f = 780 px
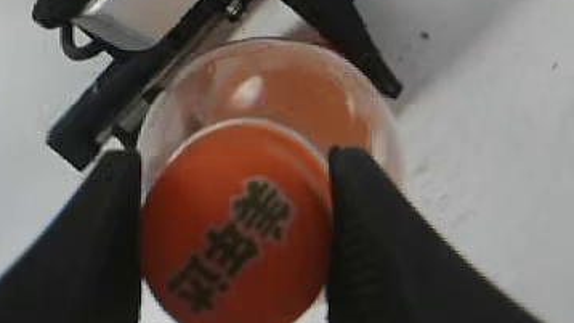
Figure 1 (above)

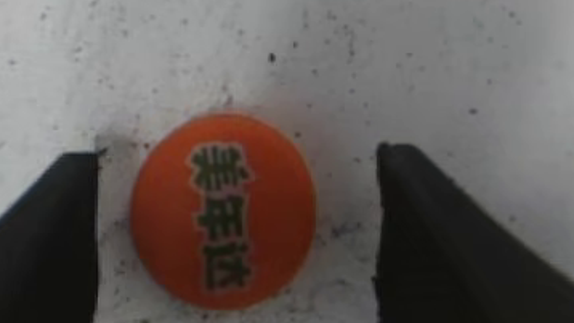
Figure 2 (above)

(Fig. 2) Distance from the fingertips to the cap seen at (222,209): 4 mm.
